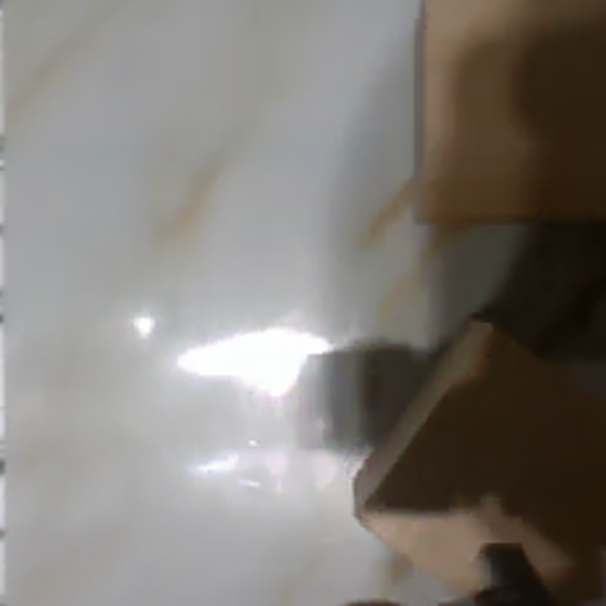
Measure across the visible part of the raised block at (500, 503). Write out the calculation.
Real size ~ 5.9 cm
Endpoints: (448, 583), (579, 387)
Size in pixels = sqrt((579 - 448)**2 + (583 - 387)**2) = 236 px
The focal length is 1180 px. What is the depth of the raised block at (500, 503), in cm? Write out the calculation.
Distance from the camera = focal length * real size / size in pixels = 1180 * 5.9 / 236 = 29.5 cm
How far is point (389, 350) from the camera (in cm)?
35.4
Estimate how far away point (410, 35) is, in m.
0.350
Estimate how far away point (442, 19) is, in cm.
29.0
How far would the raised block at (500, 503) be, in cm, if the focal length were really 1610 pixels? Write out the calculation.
Distance from the camera = focal length * real size / size in pixels = 1610 * 5.9 / 236 = 40.2 cm
